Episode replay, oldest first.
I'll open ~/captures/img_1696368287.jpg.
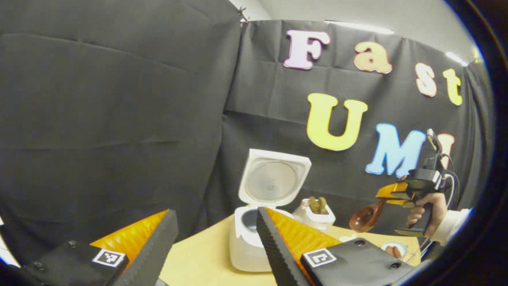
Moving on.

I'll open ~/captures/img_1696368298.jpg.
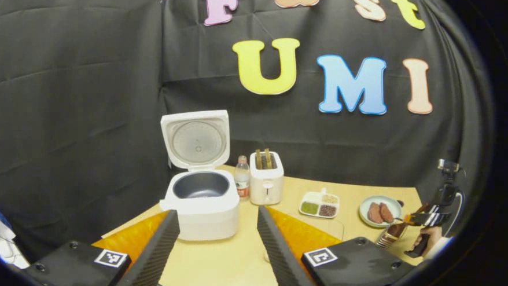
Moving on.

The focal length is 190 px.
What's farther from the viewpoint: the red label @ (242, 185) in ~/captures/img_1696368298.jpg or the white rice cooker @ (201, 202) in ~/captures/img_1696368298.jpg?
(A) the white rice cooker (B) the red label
(B) the red label
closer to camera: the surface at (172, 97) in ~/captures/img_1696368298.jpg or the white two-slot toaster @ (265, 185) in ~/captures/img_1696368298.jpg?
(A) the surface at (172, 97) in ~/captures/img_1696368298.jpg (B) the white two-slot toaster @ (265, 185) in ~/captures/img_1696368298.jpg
(B) the white two-slot toaster @ (265, 185) in ~/captures/img_1696368298.jpg
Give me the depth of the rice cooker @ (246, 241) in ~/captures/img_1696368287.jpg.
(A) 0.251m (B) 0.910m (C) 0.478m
(C) 0.478m
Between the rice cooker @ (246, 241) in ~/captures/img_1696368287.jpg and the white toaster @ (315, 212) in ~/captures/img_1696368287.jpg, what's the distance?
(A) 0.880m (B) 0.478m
(B) 0.478m
